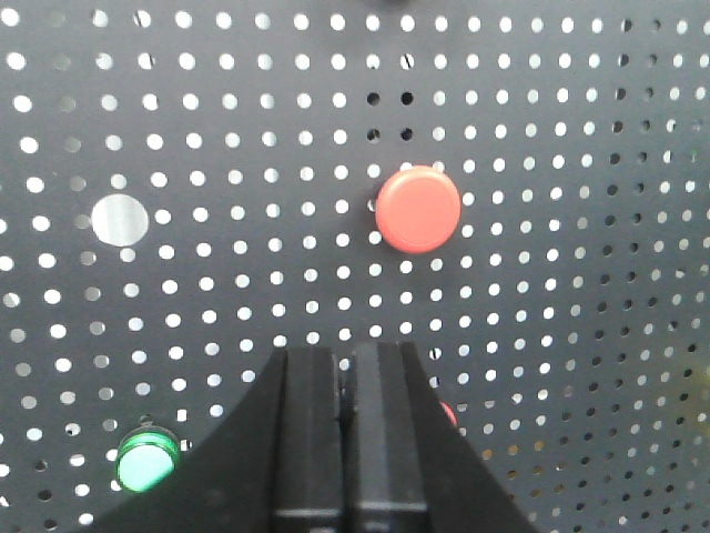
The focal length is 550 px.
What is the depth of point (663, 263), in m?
0.307
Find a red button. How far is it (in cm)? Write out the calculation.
Pixel: (417, 215)
Opposite edges: (418, 167), (418, 252)
Size in pixels = 252 − 167 = 85 px
Actual size ≈ 3.9 cm
Depth = focal length × actual size / size in pixels = 550 × 3.9 / 85 = 25.2 cm
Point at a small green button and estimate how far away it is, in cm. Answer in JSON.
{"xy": [149, 452], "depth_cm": 25.0}
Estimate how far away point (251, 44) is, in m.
0.230
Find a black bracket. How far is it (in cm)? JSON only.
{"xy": [318, 454], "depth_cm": 8.2}
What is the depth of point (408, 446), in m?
0.081
